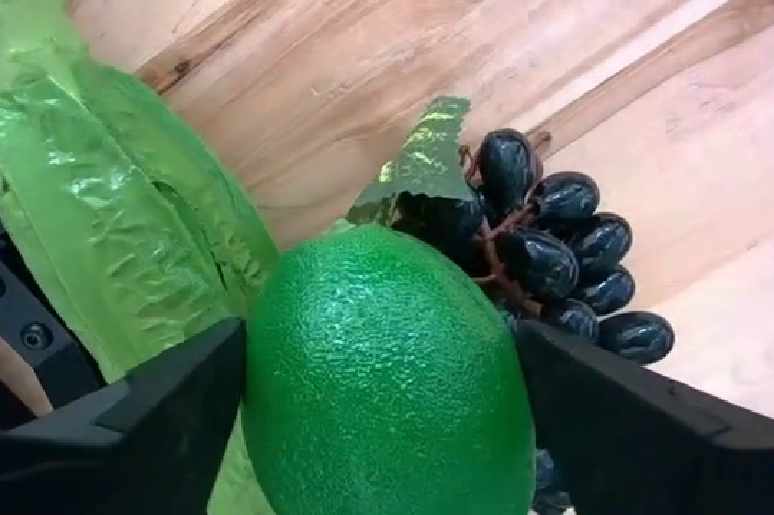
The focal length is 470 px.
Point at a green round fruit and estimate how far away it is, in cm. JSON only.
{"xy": [388, 422], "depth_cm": 8.9}
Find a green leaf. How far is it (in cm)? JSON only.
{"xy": [422, 171], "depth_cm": 13.5}
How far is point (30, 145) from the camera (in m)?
0.13
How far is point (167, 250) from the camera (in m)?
0.13
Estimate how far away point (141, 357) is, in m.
0.15
